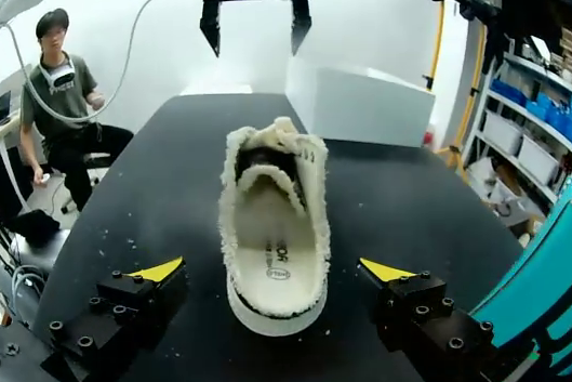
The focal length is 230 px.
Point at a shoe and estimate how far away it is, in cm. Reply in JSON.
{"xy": [274, 219], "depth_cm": 19.7}
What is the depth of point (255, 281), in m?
0.145
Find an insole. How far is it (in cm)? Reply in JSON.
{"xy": [276, 253], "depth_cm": 17.3}
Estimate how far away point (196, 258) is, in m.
0.194
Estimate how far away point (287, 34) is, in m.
1.281
